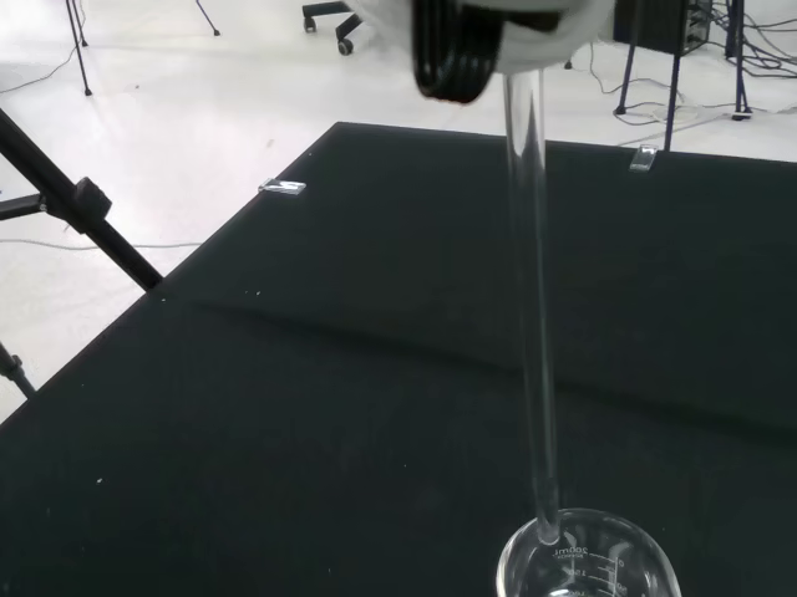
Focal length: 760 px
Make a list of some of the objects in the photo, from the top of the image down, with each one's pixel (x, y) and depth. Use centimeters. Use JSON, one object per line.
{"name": "black computer case", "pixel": [660, 23], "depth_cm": 251.1}
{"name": "clear plastic clip", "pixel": [643, 161], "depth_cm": 71.6}
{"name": "clear plastic clip", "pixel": [294, 188], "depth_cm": 75.1}
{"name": "black tripod", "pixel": [82, 205], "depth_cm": 60.8}
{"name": "clear glass beaker", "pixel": [597, 554], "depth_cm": 32.2}

